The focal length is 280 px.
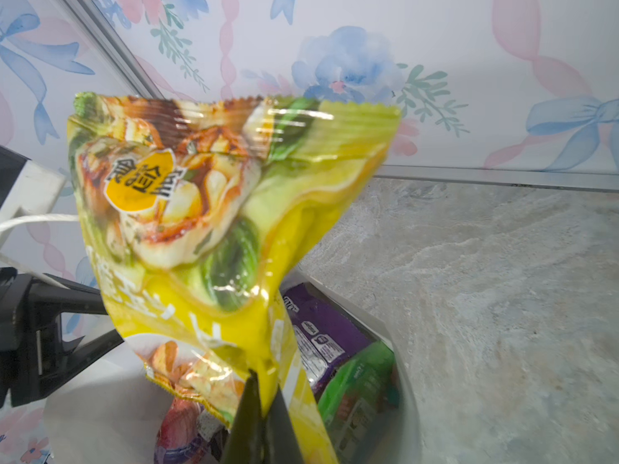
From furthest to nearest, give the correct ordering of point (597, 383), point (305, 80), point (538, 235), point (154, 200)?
point (305, 80) → point (538, 235) → point (597, 383) → point (154, 200)

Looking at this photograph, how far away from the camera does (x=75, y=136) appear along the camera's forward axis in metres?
0.095

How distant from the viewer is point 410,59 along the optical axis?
37.8 centimetres

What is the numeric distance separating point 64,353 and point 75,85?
18.88 inches

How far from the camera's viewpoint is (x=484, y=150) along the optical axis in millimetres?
458

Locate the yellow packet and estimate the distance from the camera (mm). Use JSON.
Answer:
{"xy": [222, 225], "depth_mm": 70}

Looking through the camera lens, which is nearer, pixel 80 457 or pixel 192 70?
pixel 80 457

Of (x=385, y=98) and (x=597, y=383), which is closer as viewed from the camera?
(x=597, y=383)

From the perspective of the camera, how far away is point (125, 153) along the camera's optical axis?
0.277 ft

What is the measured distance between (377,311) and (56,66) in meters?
0.620

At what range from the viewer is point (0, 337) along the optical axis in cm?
11.9

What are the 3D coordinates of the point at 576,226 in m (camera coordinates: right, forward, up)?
(0.311, 0.395, 0.006)

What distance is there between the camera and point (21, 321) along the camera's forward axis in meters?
0.132

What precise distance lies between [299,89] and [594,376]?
472mm

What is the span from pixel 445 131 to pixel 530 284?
216 millimetres

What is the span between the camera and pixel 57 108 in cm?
41.1

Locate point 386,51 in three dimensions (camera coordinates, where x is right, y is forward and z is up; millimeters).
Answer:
(92, 377, 214)

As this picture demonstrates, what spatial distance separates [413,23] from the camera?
0.346 meters
